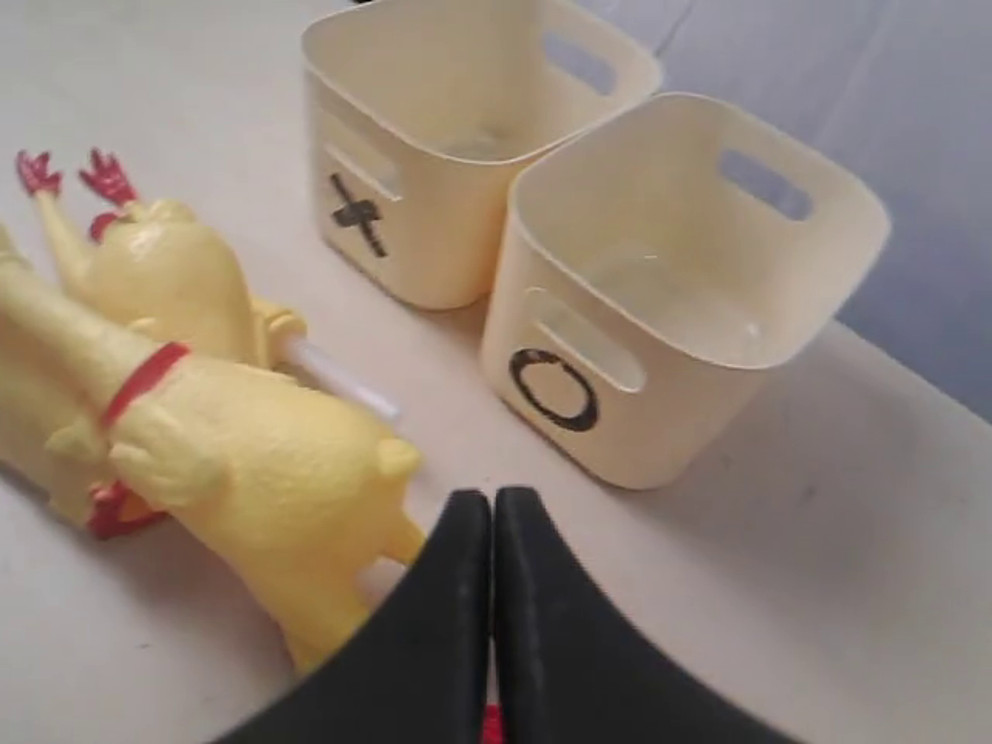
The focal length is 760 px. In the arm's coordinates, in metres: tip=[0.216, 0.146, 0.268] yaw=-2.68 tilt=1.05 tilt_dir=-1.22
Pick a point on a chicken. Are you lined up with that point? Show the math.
Chicken: pixel (265, 467)
Spot straight below the gripper: below the picture
Offset right in the picture ≈ -0.055 m
Offset up in the picture ≈ 0.096 m
Picture right, in the arm's axes = (cos(yaw), sin(yaw)) = (cos(-2.68), sin(-2.68)) = (-0.895, -0.445)
Picture up, in the arm's axes = (-sin(yaw), cos(yaw)) = (0.445, -0.895)
Move = offset right × picture right + offset up × picture up = -0.055 × (-0.895, -0.445) + 0.096 × (0.445, -0.895) = (0.092, -0.061) m
Target = tip + move = (0.216, 0.146) + (0.092, -0.061) = (0.308, 0.085) m
Length of the move = √(0.092² + (-0.061)²) = 0.110 m
Lined up (within 0.02 m)? 0.110 ≥ 0.02, so no
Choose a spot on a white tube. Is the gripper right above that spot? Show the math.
White tube: pixel (334, 377)
Spot straight below the gripper: below the picture
Offset right in the picture ≈ -0.042 m
Offset up in the picture ≈ 0.237 m
Picture right, in the arm's axes = (cos(yaw), sin(yaw)) = (cos(-2.68), sin(-2.68)) = (-0.895, -0.445)
Picture up, in the arm's axes = (-sin(yaw), cos(yaw)) = (0.445, -0.895)
Move = offset right × picture right + offset up × picture up = -0.042 × (-0.895, -0.445) + 0.237 × (0.445, -0.895) = (0.143, -0.193) m
Target = tip + move = (0.216, 0.146) + (0.143, -0.193) = (0.359, -0.047) m
Length of the move = √(0.143² + (-0.193)²) = 0.240 m
Lined up (within 0.02 m)? 0.240 ≥ 0.02, so no
